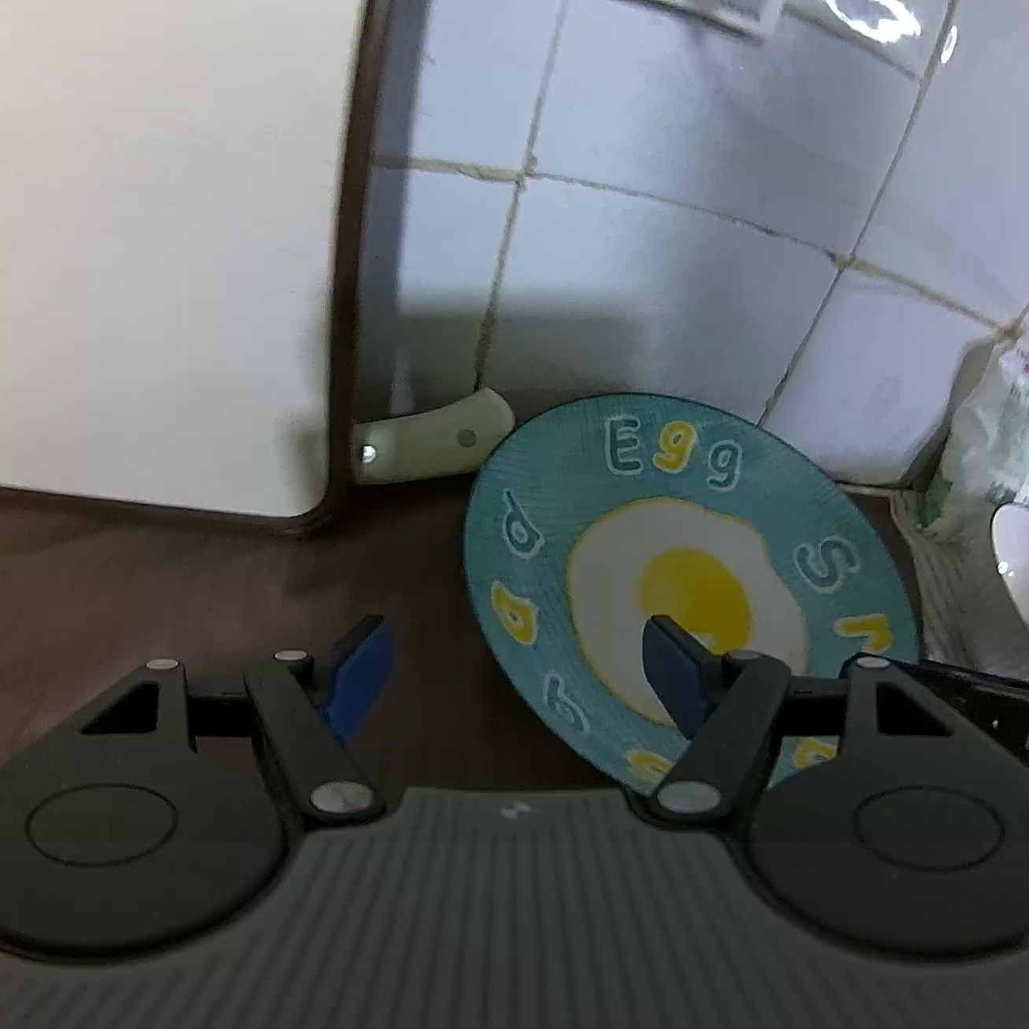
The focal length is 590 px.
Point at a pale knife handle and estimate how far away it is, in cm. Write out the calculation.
Position in the image: (425, 442)
Edges: (424, 412), (443, 477)
Size in the image = √((443 − 424)² + (477 − 412)²) = 68 px
Real size ≈ 2.7 cm
Distance = focal length × real size / size in the image = 590 × 2.7 / 68 = 23.4 cm
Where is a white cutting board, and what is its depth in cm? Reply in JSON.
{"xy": [93, 262], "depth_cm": 15.0}
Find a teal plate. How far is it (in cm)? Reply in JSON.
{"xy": [545, 545], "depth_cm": 23.2}
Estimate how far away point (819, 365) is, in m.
0.270
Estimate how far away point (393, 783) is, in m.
0.164
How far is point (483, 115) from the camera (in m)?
0.182
